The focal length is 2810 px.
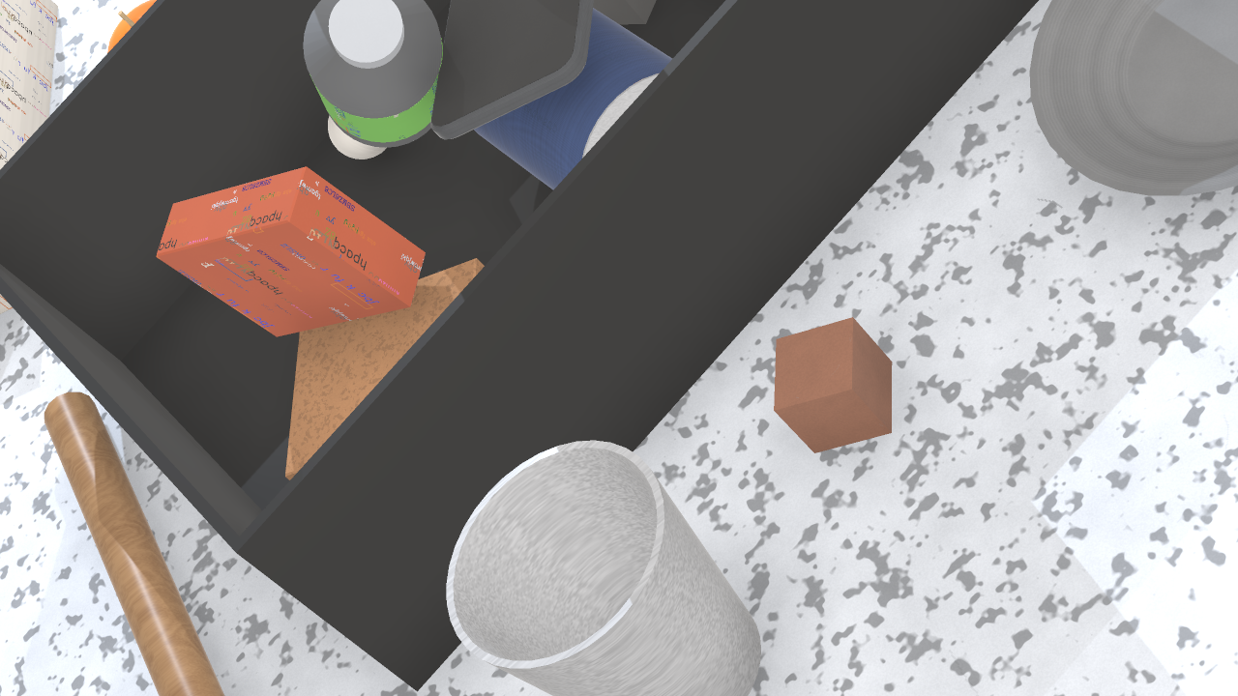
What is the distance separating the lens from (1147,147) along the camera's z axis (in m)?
1.068

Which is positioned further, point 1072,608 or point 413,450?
point 413,450

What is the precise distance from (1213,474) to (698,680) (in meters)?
0.197

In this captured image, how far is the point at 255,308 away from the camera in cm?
122.5

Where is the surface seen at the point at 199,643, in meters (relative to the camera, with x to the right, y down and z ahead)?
(-0.178, 0.126, 1.196)

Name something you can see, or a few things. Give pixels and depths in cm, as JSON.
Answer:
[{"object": "cup", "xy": [580, 573], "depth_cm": 106.0}, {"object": "block", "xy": [833, 386], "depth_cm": 105.5}]

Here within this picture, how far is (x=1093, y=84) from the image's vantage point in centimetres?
109.8

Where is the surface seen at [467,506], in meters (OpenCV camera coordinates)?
(-0.059, 0.062, 1.102)

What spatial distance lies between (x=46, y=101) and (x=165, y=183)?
0.211 meters

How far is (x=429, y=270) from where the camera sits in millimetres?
1259

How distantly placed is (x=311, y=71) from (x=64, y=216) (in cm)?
18.0

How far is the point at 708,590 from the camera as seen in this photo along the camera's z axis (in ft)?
3.307

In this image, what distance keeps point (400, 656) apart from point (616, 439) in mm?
122

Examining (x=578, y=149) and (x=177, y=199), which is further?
(x=177, y=199)

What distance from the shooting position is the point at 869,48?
1.113 metres

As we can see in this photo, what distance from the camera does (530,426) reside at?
3.615 feet

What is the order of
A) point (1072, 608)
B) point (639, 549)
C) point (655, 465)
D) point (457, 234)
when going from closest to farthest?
point (1072, 608) < point (639, 549) < point (655, 465) < point (457, 234)

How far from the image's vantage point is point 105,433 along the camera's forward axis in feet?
4.273
